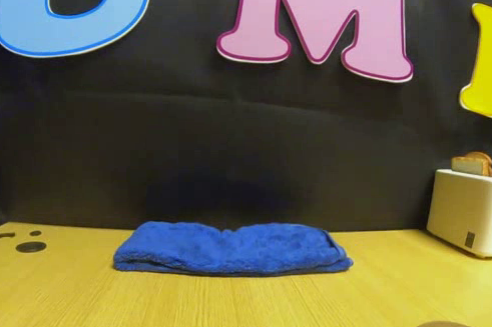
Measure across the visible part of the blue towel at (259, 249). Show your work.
True size ≈ 32.5 cm
Endpoints: (118, 248), (344, 250)
Size in pixels = √((344 − 118)² + (250 − 248)²) = 226 px
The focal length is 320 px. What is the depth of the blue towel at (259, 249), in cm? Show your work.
Distance from the camera = focal length × true size / size in pixels = 320 × 32.5 / 226 = 46.0 cm
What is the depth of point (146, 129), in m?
0.490
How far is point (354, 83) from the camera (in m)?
0.478
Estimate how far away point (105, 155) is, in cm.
50.4
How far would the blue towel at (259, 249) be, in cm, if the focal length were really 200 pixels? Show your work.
Distance from the camera = focal length × true size / size in pixels = 200 × 32.5 / 226 = 28.8 cm
